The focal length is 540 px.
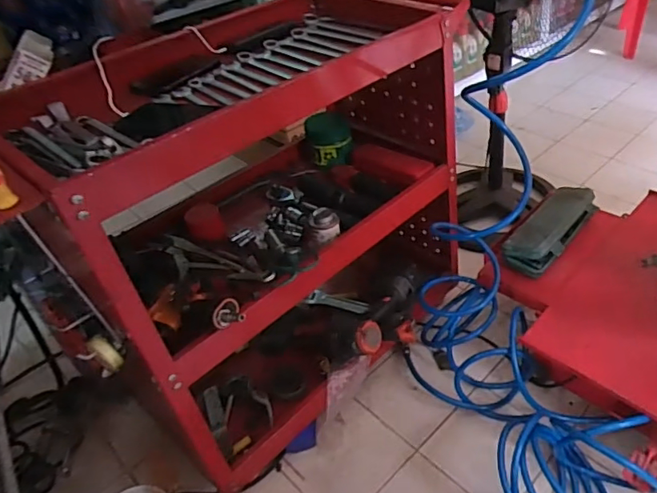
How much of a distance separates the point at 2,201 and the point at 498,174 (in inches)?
50.37

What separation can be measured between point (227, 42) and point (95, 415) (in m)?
0.833

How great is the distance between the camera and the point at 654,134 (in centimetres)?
181.1

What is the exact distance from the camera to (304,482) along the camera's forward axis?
3.493 feet

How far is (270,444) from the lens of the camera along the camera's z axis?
3.490 feet

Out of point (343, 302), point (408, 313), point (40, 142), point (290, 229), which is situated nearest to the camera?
point (40, 142)

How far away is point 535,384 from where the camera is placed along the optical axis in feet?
3.667

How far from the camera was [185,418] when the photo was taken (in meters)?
0.862

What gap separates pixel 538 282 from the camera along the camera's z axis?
109.7 cm

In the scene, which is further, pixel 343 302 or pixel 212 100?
pixel 343 302

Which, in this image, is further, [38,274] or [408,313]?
[408,313]

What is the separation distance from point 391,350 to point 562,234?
47.4 centimetres

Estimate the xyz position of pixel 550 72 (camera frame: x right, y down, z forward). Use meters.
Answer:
(1.008, -0.792, 2.297)

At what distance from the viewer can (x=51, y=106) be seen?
2.835 ft

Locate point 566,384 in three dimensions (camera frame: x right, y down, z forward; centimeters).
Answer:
(50.7, 29.4, 109.9)

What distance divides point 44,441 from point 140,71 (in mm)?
753

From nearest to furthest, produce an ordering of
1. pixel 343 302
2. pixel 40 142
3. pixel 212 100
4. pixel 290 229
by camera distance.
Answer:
1. pixel 40 142
2. pixel 212 100
3. pixel 290 229
4. pixel 343 302

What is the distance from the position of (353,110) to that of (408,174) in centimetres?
24.7

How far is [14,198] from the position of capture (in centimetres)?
59.8

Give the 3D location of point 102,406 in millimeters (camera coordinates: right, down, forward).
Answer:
(-477, 342, 1262)

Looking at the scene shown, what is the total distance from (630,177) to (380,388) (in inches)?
44.96

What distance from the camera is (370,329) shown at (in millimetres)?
1049

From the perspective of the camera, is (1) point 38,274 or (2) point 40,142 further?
(1) point 38,274
